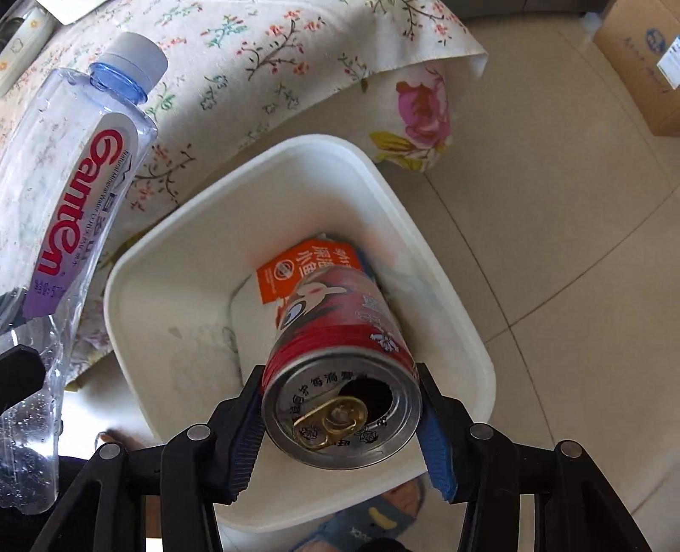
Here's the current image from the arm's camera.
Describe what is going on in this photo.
A black gripper is holding an opened red drink can over a white bin on a tiled floor. A clear plastic bottle is on the left, next to a cloth with a floral pattern. Part of a cardboard box shows in the top right corner, and a foot in a sandal is near the bottom.
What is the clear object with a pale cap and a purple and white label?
A plastic water bottle
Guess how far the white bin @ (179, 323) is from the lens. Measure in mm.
About 239 millimeters
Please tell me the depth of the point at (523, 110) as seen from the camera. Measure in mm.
About 421 millimeters
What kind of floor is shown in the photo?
A beige tiled floor
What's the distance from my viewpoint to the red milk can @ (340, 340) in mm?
About 84 millimeters
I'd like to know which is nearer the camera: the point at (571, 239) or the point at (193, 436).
The point at (193, 436)
